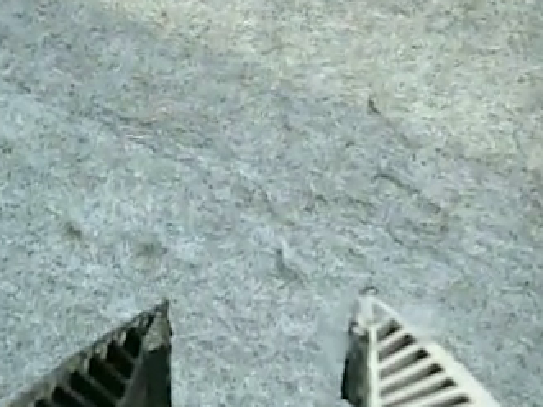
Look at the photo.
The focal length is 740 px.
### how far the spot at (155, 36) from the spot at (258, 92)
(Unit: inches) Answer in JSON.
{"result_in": 1.7}

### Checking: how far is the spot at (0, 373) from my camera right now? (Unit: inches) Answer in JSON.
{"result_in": 7.6}

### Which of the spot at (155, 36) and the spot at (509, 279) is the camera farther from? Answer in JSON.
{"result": "spot at (155, 36)"}

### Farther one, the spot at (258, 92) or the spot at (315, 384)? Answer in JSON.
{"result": "spot at (258, 92)"}

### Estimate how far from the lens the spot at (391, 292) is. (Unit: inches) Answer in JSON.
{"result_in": 8.4}

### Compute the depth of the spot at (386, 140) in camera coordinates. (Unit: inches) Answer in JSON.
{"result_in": 9.6}

